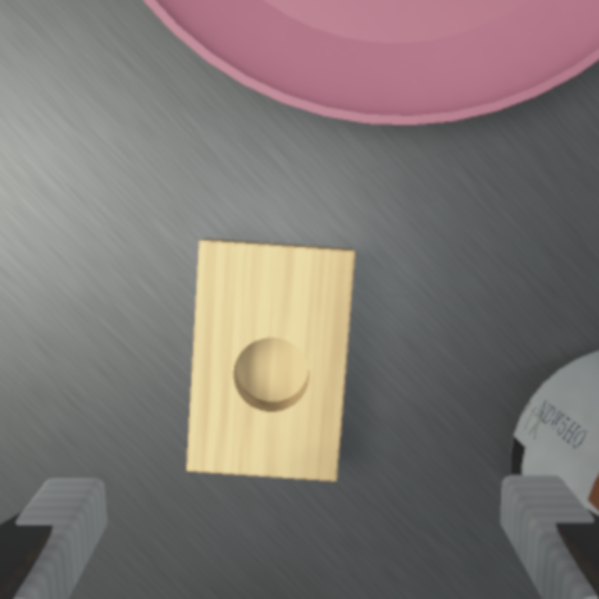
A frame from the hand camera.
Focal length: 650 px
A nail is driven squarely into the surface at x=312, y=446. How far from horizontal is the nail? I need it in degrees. 90°
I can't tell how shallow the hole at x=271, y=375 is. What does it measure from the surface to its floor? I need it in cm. 1 centimeter
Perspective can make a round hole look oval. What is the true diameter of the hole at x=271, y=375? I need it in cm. 2 centimeters
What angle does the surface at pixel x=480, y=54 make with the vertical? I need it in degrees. 69°
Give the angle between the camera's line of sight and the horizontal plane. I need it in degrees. 82°
